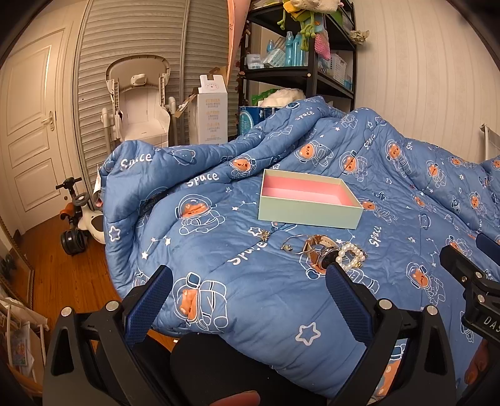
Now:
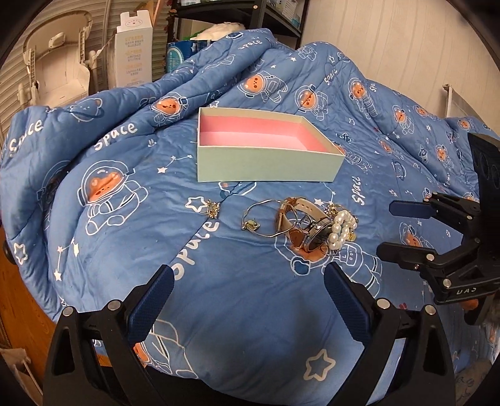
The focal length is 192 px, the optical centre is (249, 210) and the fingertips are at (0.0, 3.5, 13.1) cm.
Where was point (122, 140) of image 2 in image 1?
[207, 183]
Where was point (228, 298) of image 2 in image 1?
[262, 280]
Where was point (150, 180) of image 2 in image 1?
[227, 213]
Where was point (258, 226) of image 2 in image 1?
[291, 249]
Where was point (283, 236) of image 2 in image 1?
[305, 256]
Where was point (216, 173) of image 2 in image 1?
[270, 214]
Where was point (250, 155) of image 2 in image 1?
[294, 205]
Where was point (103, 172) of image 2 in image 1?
[194, 201]
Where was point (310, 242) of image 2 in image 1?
[321, 260]
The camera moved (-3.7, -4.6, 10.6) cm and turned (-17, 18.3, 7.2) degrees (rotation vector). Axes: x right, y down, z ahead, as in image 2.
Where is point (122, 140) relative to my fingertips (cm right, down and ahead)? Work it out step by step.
In image 1: (207, 183)
Lens distortion: too large to triangulate
Depth by eye ≈ 22.4 cm
Right of the camera ≈ -18.9 cm
Down from the camera ≈ -10.4 cm
From the fingertips = (right, down, depth) − fingertips = (-18.9, -10.4, 22.4) − (0.0, 3.5, 13.1) = (-18.9, -13.9, 9.3) cm
Between the fingers? no
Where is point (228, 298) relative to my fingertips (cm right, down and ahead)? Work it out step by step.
In image 1: (262, 280)
Lens distortion: small
Without the rotation = (262, 280) rotated by (17, -18.3, -7.2) degrees = (205, 223)
Parallax in y = 223 − 298 = -75 px
Pixels from centre = 223 − 210 = 13 px
Depth = (focal length × move down − pixels from centre × move ahead) ÷ parallax = (192 × (-4.6) − 13 × 10.6) ÷ (-75) = (-883.2 − 137.8) ÷ (-75) = -1021 ÷ (-75) = 13.6 cm
Right of the camera ≈ -1.6 cm
Down from the camera ≈ 6.8 cm
From the fingertips = (right, down, depth) − fingertips = (-1.6, 6.8, 13.6) − (0.0, 3.5, 13.1) = (-1.6, 3.3, 0.5) cm
Between the fingers? no
